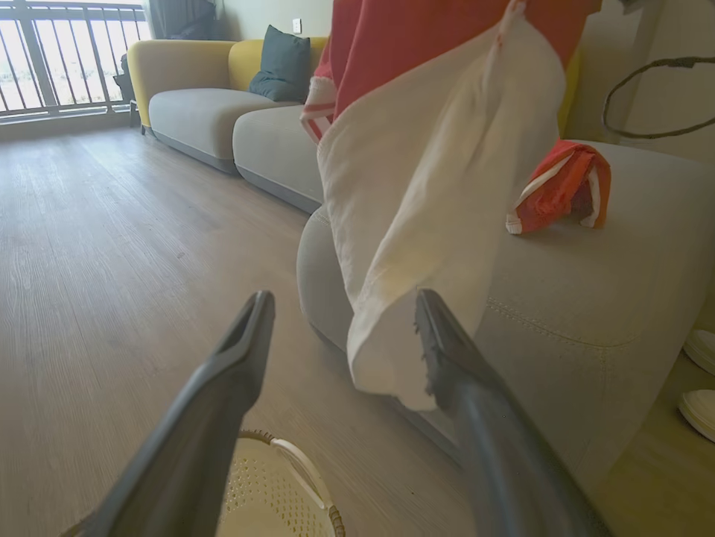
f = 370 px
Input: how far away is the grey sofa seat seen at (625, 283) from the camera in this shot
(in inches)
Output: 17.0 in
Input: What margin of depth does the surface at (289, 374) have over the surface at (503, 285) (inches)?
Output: 13.2 in
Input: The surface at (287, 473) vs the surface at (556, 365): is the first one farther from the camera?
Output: yes
